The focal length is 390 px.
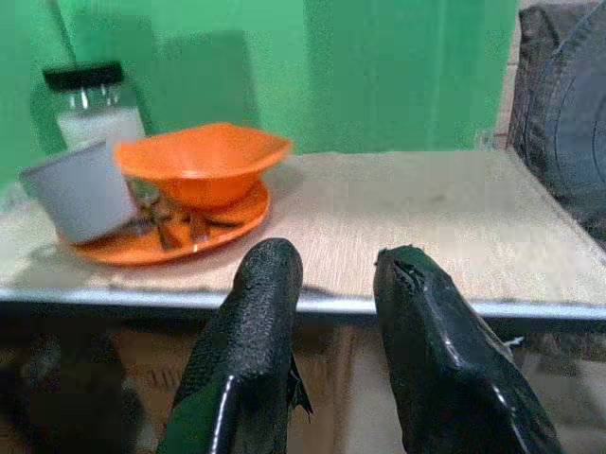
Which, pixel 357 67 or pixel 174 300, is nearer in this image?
pixel 174 300

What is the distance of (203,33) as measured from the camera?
52.7 cm

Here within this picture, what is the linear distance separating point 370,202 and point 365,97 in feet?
0.589

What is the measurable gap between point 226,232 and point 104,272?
11.9cm

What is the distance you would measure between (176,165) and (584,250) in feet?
1.462

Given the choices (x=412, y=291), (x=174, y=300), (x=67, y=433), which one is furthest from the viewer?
(x=67, y=433)

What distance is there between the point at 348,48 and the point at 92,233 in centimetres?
38.5

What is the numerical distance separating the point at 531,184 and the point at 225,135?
387 millimetres

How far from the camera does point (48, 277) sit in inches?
14.26

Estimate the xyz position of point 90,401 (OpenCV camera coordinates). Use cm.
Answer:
(-47.3, 37.7, 84.3)

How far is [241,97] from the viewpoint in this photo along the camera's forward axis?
1.838 feet

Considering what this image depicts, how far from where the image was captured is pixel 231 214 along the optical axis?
16.74 inches

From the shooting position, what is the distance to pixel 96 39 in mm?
553

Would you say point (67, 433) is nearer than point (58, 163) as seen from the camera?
No

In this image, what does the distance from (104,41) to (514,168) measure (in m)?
0.595

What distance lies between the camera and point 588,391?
0.901 metres

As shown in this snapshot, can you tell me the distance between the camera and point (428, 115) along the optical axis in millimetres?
537

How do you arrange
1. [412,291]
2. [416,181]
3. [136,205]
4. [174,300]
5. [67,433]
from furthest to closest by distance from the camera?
[67,433] > [416,181] > [136,205] > [174,300] > [412,291]

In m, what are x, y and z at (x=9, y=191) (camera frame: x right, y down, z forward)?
(-0.383, -0.050, 0.495)

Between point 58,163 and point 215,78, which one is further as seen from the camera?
point 215,78

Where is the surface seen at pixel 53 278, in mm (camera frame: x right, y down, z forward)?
(-237, 46, 360)

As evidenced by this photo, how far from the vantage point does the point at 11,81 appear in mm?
499

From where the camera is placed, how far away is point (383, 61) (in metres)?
0.511
